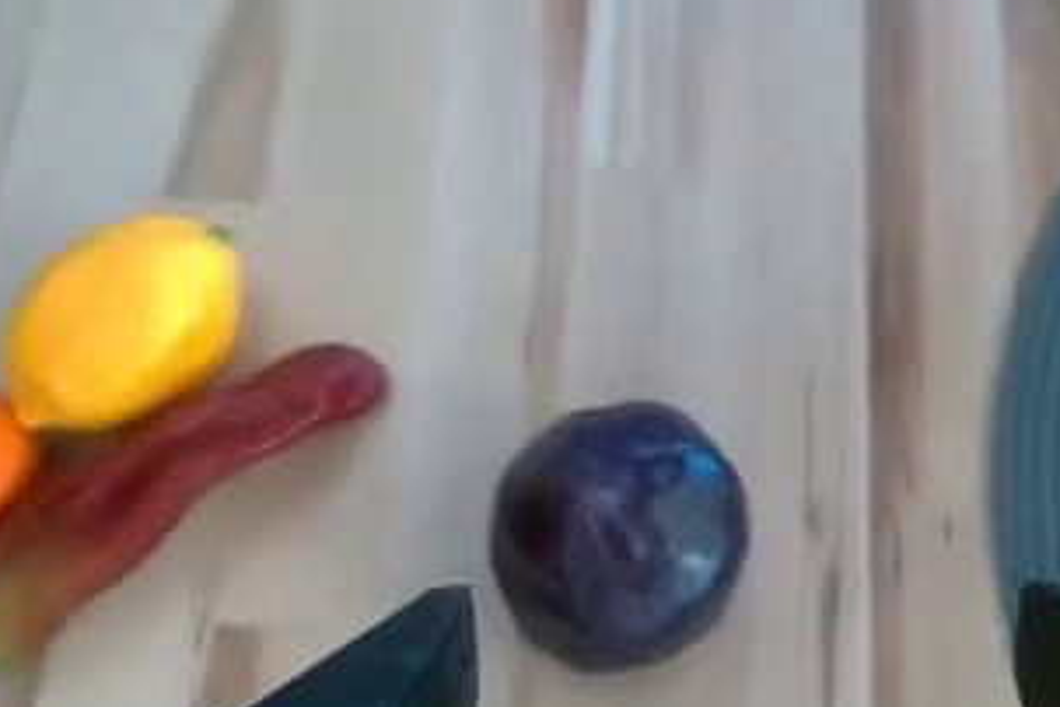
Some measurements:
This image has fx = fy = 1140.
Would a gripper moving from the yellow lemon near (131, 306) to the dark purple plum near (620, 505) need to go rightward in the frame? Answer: yes
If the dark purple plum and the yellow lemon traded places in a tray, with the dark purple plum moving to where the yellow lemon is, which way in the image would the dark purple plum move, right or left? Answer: left
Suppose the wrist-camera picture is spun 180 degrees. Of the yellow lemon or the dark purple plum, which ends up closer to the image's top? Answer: the dark purple plum
